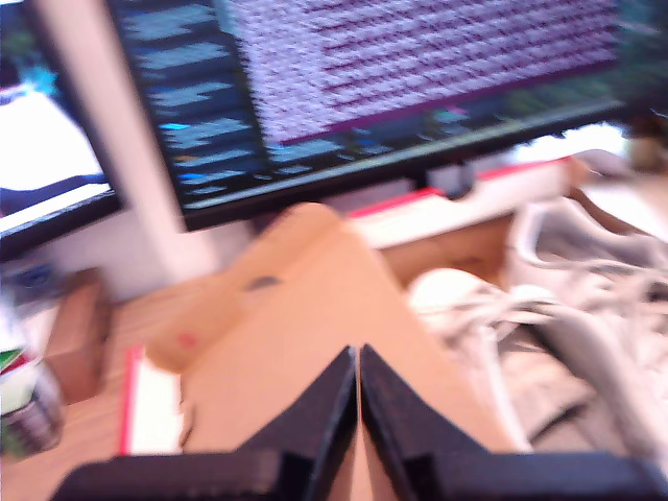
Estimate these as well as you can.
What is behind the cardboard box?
A large monitor
So how far away from us is the point at (98, 40) in this picture in metres? A rough figure will do. Format: JSON
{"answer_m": 0.44}
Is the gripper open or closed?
Closed, or nearly so
What is the Euclidean distance between the point at (449, 130) and the white shoes @ (553, 314) in metres? A rough figure will do. Format: JSON
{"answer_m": 0.24}
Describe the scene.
A blurry view of a desk shows an open cardboard box with a pair of pale lace-up shoes at the right. Behind it is a large monitor showing text, with part of another screen at the left. Dark gripper fingers reach in from the bottom edge.
The point at (196, 279) or the white shoes @ (553, 314), farther from camera? Format: JSON
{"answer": "point at (196, 279)"}
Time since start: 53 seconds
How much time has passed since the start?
53 seconds
